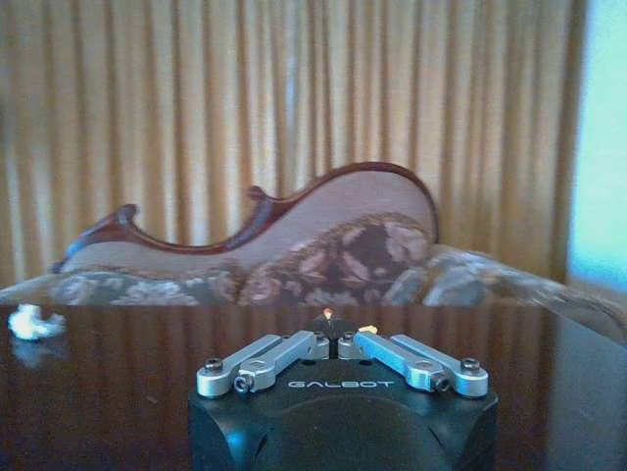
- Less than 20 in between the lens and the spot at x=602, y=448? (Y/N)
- Y
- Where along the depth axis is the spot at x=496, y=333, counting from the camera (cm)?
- 43.8 cm
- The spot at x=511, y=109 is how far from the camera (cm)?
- 220.7 cm
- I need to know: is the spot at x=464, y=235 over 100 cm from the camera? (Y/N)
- Y
